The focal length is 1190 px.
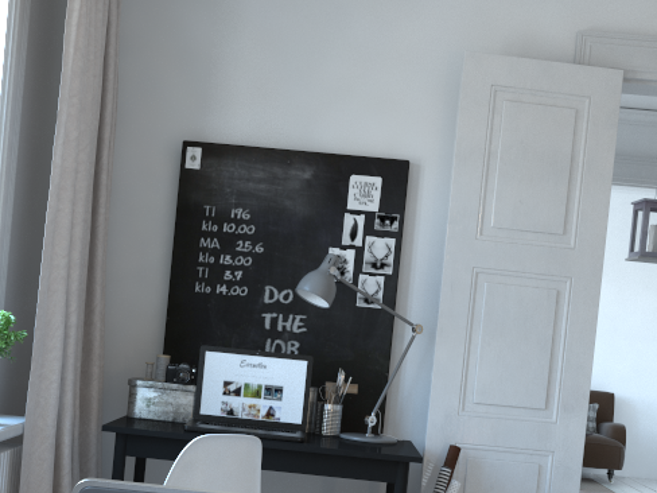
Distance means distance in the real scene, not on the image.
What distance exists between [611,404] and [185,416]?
25.9 feet

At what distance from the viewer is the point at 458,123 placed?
16.1 feet

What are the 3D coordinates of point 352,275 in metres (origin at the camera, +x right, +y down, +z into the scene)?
(0.10, 0.12, 4.99)

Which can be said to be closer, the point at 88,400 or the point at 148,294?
the point at 88,400

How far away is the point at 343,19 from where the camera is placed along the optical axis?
512 centimetres

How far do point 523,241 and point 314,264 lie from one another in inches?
33.7

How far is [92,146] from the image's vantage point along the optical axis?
4.53 m

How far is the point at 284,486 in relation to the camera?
16.4 feet

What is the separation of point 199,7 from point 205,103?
40cm

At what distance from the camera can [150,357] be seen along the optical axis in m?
5.03

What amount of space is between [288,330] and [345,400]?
38 cm

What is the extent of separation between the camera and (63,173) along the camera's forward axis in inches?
168

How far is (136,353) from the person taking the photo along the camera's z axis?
16.5ft

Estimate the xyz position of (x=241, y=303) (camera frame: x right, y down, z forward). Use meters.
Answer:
(-0.36, 0.24, 4.98)

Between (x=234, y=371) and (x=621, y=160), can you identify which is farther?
(x=621, y=160)

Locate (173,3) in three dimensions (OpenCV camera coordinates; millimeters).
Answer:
(-658, -1018, 5129)

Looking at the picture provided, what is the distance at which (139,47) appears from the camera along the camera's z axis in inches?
201

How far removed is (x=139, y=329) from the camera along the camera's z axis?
16.5 ft

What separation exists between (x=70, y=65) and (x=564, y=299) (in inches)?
85.9

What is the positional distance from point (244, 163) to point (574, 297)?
147 cm

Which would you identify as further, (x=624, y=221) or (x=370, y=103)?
(x=624, y=221)

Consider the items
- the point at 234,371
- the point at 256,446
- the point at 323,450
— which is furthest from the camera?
the point at 234,371

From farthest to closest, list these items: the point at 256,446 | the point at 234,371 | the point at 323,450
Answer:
the point at 234,371 → the point at 323,450 → the point at 256,446
